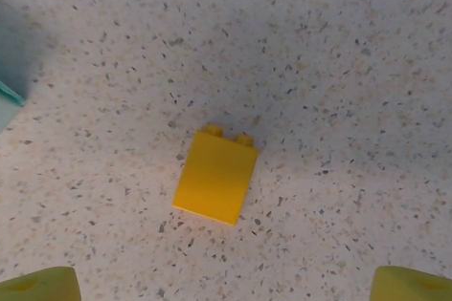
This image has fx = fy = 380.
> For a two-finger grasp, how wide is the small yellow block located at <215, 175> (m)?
I'd say 0.031 m.
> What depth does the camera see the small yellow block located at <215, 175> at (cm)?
I'd estimate 17.6 cm.
